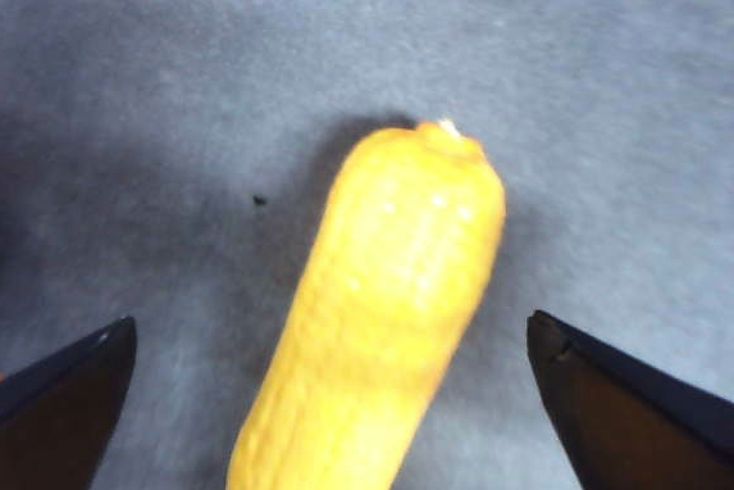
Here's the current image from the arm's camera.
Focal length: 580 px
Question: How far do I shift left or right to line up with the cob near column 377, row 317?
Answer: right: 9 millimetres

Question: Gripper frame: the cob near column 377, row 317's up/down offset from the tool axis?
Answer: up: 8 millimetres

